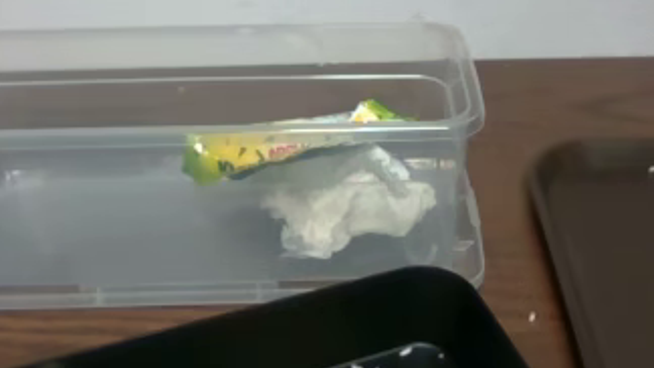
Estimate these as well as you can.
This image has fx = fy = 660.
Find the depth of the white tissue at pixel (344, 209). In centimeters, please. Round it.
35 cm
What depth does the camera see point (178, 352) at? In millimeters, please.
285 mm
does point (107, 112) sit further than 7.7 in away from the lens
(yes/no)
Yes
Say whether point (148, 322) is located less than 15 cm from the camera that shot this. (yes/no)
No
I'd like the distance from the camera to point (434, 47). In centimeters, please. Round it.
39 cm
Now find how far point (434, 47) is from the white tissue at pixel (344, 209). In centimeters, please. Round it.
12 cm
